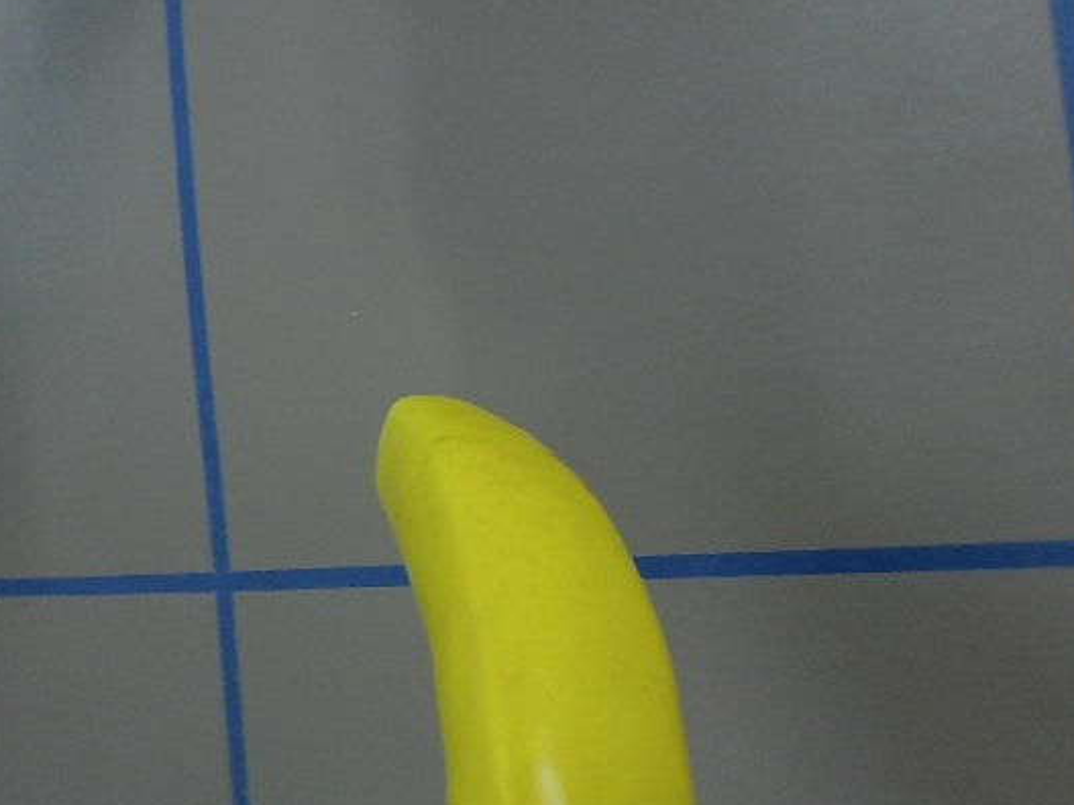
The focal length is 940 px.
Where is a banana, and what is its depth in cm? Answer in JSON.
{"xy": [569, 787], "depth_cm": 11.7}
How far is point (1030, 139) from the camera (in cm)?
36.4
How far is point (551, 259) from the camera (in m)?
0.420
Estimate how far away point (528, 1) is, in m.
0.427
